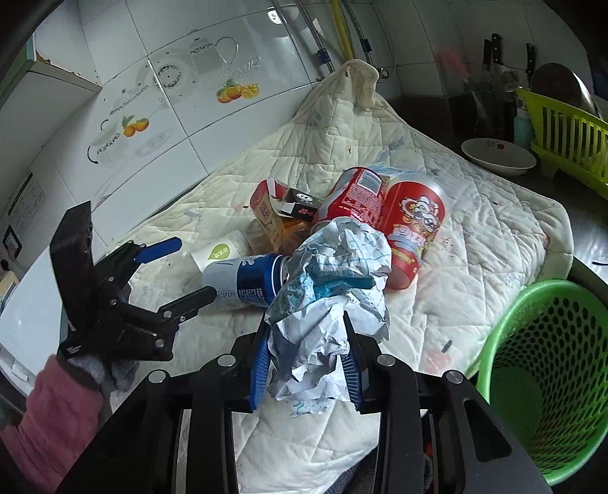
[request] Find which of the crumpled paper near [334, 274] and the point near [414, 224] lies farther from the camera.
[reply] point near [414, 224]
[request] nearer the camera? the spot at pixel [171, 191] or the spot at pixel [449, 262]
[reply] spot at pixel [449, 262]
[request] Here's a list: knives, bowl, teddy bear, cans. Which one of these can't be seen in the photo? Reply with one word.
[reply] Teddy
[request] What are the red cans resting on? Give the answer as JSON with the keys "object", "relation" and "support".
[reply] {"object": "red cans", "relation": "on", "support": "white quilted cloth"}
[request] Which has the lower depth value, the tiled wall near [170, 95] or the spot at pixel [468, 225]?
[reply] spot at pixel [468, 225]
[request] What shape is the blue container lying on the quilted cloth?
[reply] It is a cylinder.
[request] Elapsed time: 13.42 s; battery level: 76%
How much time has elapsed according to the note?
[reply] 13.42 s
